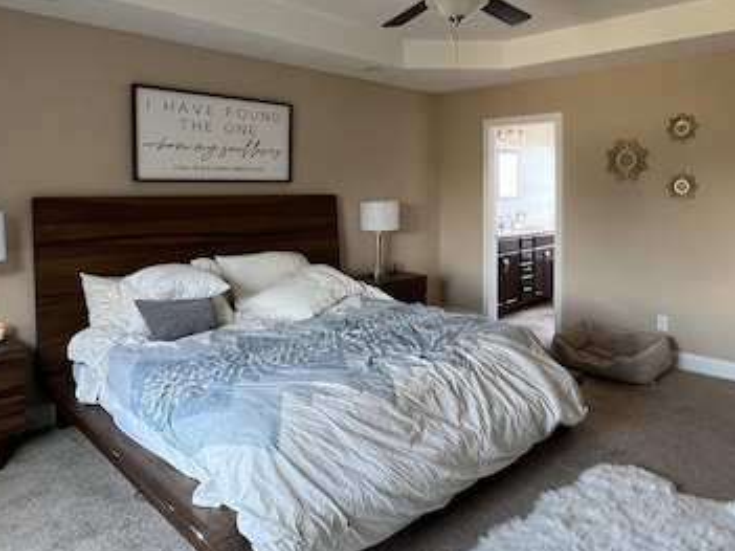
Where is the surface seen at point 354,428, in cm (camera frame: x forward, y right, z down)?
(217, -3, 54)

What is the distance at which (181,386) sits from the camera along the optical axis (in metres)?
2.45

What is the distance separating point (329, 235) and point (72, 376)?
2123 millimetres

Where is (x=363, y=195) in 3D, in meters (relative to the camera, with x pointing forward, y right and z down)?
(5.18, -0.02, -0.78)

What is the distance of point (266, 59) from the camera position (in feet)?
14.0

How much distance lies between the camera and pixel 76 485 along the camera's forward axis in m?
2.96

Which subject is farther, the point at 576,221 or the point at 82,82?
the point at 576,221

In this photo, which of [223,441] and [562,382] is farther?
[562,382]

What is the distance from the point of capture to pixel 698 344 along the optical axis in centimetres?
427

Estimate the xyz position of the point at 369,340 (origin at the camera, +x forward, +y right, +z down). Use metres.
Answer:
(2.95, 0.03, 0.31)

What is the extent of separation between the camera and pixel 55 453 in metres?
3.30

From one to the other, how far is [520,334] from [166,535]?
6.26ft

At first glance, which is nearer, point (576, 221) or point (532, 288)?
point (576, 221)

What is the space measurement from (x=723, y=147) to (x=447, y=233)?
277 cm

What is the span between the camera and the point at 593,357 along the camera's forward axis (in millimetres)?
4405

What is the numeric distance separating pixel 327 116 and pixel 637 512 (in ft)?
12.1

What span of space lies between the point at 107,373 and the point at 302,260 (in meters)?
1.72

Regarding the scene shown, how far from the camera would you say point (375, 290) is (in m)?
4.20

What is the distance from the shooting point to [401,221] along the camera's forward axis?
554 cm

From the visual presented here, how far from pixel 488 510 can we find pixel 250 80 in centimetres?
338

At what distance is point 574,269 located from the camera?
4.92 metres

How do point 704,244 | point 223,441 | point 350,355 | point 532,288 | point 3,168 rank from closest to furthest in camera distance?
point 223,441
point 350,355
point 3,168
point 704,244
point 532,288

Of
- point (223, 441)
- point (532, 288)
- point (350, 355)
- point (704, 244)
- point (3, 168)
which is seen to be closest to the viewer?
point (223, 441)
